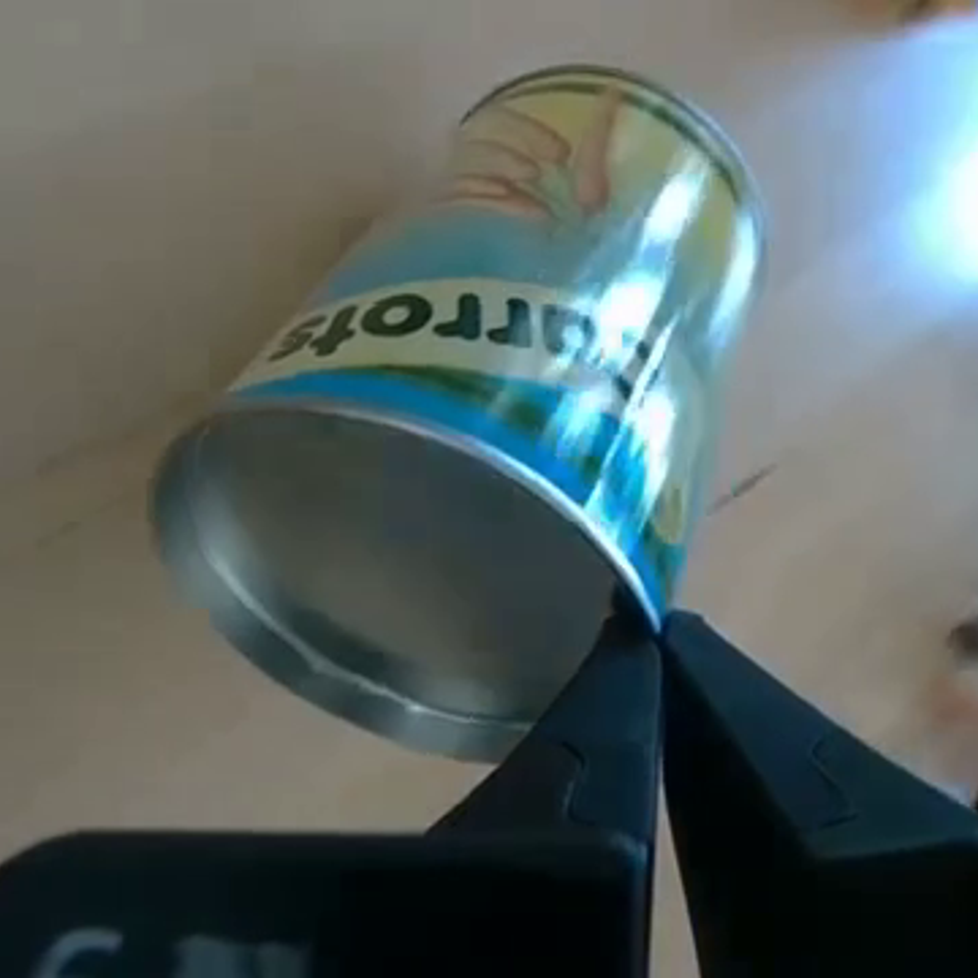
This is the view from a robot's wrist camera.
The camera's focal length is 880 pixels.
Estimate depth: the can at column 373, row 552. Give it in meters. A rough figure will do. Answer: Roughly 0.13m
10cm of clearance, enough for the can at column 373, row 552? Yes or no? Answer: Yes
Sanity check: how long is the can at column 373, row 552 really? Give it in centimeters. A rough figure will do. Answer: Roughly 12cm
